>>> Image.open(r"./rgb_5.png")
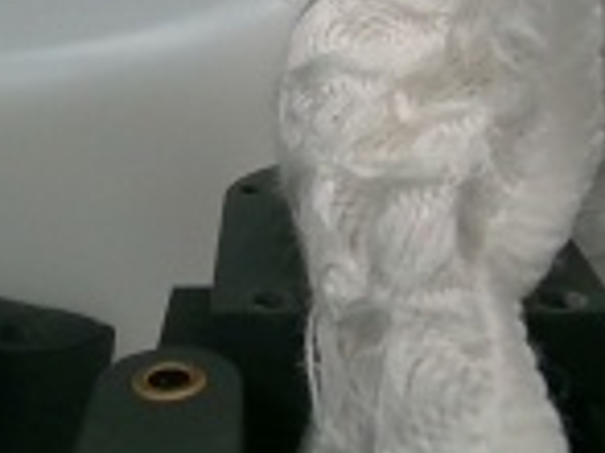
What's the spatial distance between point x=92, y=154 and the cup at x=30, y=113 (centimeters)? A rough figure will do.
1 cm
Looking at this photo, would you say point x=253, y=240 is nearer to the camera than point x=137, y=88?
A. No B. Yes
B.
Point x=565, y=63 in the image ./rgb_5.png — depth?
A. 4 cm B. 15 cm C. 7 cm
C.
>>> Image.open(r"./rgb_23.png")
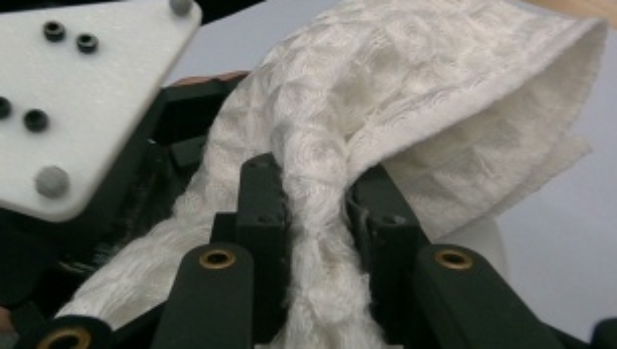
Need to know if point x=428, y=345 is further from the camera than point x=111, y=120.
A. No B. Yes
A.
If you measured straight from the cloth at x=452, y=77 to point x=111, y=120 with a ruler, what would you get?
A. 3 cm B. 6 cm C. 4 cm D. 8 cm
D.
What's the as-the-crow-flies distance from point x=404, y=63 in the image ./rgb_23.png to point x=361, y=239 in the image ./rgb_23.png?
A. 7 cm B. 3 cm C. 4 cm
C.
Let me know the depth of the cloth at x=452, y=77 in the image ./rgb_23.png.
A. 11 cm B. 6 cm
A.
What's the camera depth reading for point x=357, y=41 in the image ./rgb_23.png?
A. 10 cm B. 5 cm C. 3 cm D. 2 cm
A.
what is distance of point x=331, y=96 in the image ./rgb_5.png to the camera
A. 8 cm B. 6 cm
A.
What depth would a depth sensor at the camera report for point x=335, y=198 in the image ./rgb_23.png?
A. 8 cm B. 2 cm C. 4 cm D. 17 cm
A.
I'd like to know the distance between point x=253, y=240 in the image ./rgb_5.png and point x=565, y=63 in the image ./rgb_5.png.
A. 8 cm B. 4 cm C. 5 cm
B.
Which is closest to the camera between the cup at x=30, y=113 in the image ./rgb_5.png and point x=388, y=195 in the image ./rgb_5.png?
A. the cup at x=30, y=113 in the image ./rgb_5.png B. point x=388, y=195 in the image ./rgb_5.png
B.
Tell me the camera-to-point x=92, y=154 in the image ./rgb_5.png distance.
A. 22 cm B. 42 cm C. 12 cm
C.
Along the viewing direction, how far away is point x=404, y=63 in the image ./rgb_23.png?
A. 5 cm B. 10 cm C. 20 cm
B.
